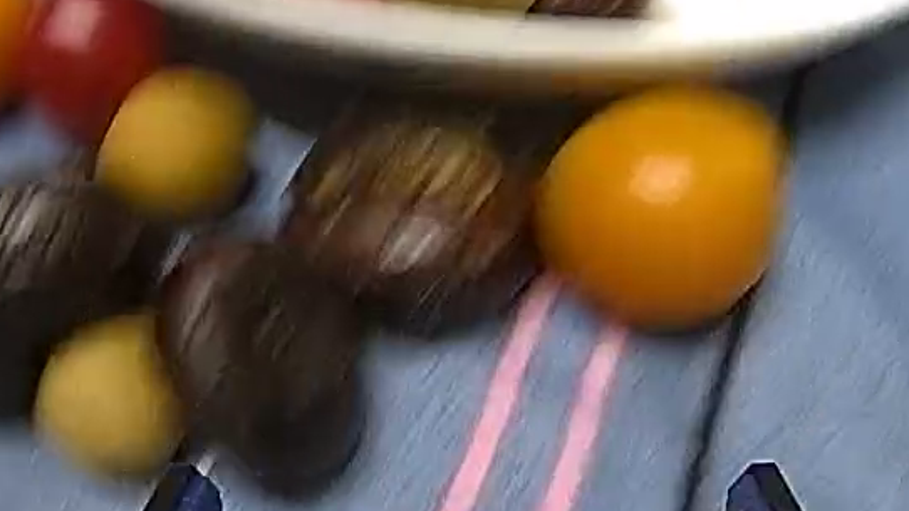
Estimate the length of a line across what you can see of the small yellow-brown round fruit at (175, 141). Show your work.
True size ≈ 2.5 cm
Opposite edges: (117, 112), (245, 176)
Size in pixels = √((245 − 117)² + (176 − 112)²) = 143 px
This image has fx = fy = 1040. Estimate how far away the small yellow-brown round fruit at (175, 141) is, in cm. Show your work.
Depth = focal length × true size ÷ size in pixels = 1040 × 2.5 ÷ 143 = 18.2 cm
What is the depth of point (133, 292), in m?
0.146
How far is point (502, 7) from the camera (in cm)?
15.9
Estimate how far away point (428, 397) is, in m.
0.160
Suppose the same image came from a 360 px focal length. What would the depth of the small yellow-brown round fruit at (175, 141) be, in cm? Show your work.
Depth = focal length × true size ÷ size in pixels = 360 × 2.5 ÷ 143 = 6.3 cm
